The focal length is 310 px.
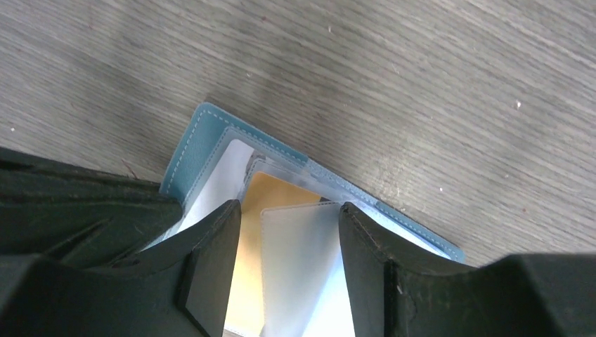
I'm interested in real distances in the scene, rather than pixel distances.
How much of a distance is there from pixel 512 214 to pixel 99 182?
19.5 centimetres

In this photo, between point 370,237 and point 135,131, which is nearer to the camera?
point 370,237

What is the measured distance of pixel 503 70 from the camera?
0.139 metres

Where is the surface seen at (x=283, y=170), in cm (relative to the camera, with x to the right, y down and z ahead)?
(-0.5, -0.1, 15.1)

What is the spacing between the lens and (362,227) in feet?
0.344

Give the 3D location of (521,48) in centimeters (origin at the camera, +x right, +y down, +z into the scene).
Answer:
(10.3, -5.6, 13.6)

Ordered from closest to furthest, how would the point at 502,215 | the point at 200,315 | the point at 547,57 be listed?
the point at 200,315
the point at 547,57
the point at 502,215

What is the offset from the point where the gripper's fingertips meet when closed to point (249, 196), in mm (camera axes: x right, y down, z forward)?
(-20, -6, 3)

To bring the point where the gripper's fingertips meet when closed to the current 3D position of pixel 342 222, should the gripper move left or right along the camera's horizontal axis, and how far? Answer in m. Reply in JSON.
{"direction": "right", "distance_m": 0.025}

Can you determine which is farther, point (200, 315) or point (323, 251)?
point (323, 251)

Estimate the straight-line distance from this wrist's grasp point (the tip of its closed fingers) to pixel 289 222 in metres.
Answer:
0.012

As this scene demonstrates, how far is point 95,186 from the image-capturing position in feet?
0.361

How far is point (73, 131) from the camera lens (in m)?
0.157

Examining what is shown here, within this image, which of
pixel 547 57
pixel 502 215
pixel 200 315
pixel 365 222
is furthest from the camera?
pixel 502 215

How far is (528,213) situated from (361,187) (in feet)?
0.291

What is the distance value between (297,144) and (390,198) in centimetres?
5.6

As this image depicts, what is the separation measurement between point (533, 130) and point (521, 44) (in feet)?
0.135

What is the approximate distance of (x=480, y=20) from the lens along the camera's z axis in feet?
0.439

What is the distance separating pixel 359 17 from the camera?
0.136 m

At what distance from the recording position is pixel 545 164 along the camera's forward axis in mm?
150

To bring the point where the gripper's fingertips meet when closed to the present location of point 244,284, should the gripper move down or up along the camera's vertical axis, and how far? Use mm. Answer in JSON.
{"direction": "down", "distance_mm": 44}

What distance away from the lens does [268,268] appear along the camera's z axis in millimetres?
165

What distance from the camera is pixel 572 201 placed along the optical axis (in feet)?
0.507

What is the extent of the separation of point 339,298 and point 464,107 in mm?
121

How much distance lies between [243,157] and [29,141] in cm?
11.7

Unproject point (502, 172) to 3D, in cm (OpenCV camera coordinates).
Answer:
(10.5, 0.0, 15.2)

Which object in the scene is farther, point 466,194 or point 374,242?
point 466,194
